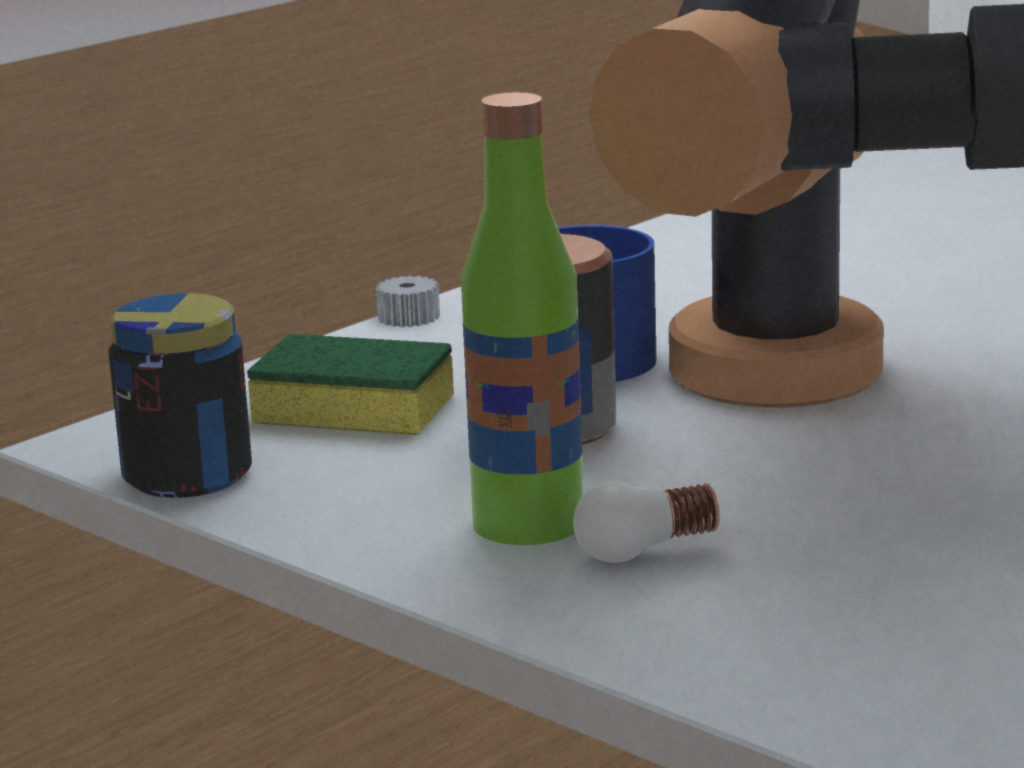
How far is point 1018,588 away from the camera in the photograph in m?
1.124

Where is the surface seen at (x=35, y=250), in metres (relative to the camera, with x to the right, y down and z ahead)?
(-0.966, -0.271, 4.628)

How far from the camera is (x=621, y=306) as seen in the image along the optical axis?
141.0 centimetres

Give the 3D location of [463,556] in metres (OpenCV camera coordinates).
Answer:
(-0.025, 0.090, 1.185)

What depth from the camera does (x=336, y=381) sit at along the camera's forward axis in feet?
4.437

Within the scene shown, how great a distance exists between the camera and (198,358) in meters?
1.247

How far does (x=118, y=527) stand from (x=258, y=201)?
144.78 inches

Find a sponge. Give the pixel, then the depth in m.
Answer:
[351, 383], 1.350 m

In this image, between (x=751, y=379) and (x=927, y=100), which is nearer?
(x=927, y=100)

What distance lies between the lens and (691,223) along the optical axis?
1.750m

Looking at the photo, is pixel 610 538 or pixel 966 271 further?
pixel 966 271

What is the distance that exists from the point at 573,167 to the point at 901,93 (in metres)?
3.893

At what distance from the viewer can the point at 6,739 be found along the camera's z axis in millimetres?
2693

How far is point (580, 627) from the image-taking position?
110.2 cm

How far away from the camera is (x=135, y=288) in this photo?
4357mm

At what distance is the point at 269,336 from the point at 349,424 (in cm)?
271.9

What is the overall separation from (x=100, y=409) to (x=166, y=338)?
2546mm

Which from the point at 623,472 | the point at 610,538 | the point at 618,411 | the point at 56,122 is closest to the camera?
the point at 610,538

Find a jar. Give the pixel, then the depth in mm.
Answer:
[179,395], 1248 mm
